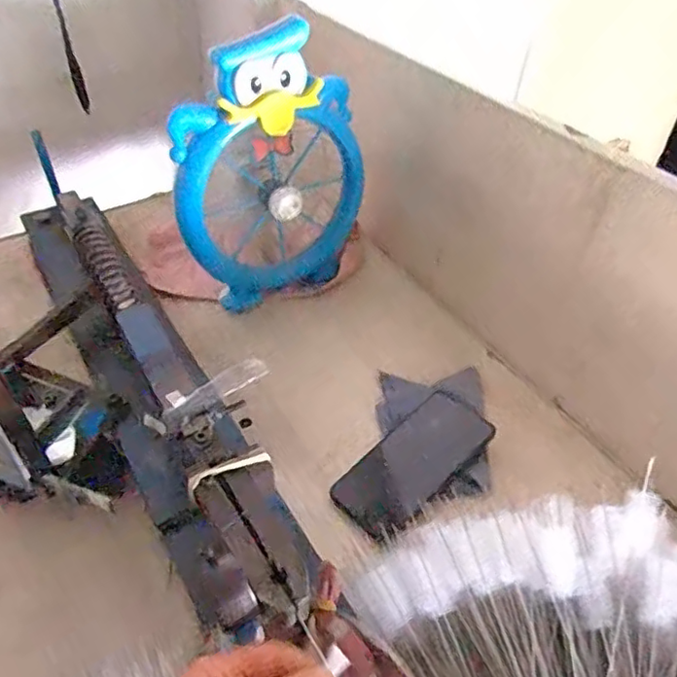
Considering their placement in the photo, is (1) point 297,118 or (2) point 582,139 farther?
(1) point 297,118

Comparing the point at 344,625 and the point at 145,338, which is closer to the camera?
the point at 344,625

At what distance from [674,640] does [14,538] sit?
0.542 metres

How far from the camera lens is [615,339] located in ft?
1.938

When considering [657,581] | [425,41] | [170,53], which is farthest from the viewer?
[425,41]

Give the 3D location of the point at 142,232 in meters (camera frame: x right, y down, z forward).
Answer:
(-0.277, -0.149, 0.856)

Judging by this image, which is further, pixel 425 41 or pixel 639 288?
pixel 425 41

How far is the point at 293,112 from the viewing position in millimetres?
629

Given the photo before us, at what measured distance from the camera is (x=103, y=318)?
66.6 centimetres

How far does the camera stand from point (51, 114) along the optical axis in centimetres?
125.7

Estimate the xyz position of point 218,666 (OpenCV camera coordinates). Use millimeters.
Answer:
(-64, 175, 323)

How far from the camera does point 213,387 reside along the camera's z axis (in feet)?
1.449

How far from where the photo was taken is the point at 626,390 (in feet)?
1.965

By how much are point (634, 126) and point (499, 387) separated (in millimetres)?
1713

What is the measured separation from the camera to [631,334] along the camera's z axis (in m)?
0.573

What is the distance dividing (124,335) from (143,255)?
19.2 cm

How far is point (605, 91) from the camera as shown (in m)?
1.864

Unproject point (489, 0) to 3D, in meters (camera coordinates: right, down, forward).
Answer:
(0.370, -0.826, 1.478)

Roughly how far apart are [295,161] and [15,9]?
0.689 meters

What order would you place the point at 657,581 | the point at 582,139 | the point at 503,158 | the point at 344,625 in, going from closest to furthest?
1. the point at 657,581
2. the point at 344,625
3. the point at 582,139
4. the point at 503,158

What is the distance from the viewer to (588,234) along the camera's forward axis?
55.8cm

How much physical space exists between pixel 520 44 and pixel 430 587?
5.164 ft

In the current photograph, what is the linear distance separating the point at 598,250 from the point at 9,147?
118.7 centimetres
